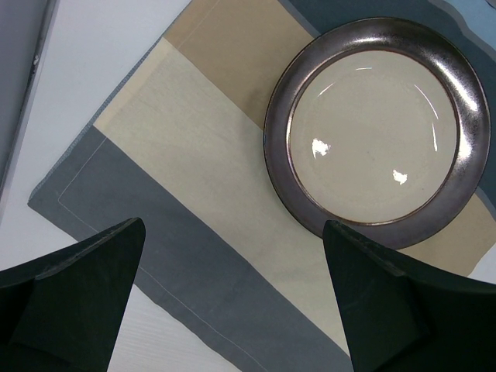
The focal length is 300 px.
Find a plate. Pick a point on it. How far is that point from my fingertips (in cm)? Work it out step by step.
Where the fingertips would meet: pixel (233, 225), depth ≈ 14.9 cm
Plate: pixel (377, 128), depth ≈ 30.3 cm
Ahead = object depth - fingertip depth = 30.3 - 14.9 = 15.4 cm
Right of the fingertips ≈ 14.0 cm
Down from the fingertips ≈ -8.0 cm
Total distance = √(ahead² + right² + down²) = √(15.4² + 14.0² + (-8.0)²) = 22.3 cm
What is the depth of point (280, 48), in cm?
29.8
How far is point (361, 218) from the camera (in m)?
0.308
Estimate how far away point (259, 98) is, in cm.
30.1
